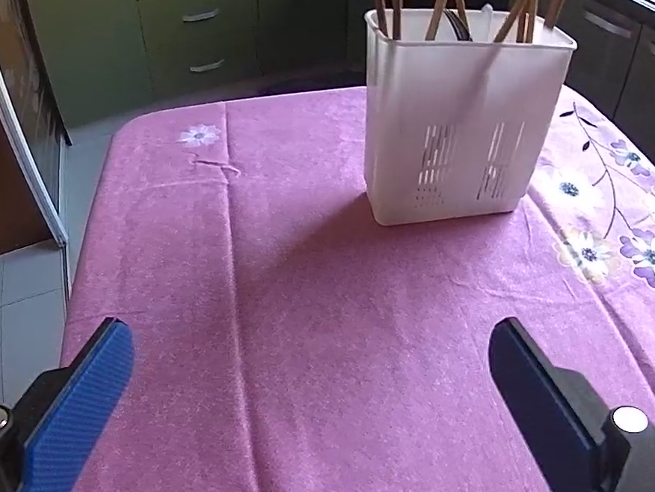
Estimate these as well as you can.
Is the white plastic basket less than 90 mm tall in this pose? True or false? False.
